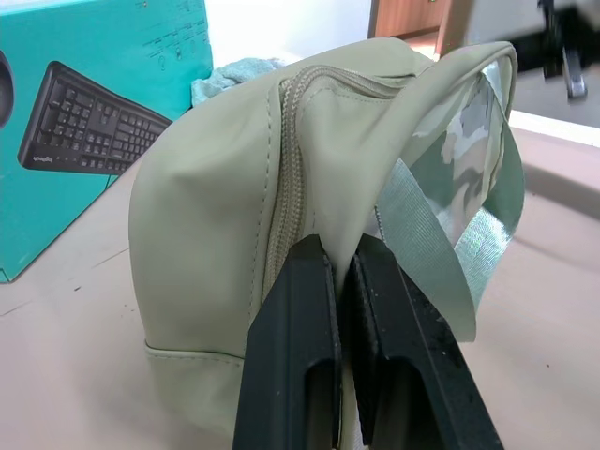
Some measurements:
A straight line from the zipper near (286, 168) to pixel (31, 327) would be 219 mm long.
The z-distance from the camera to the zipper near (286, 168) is 102 mm.
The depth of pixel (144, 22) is 406 mm.
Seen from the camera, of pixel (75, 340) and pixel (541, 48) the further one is pixel (541, 48).
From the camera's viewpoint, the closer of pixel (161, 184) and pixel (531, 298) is pixel (161, 184).
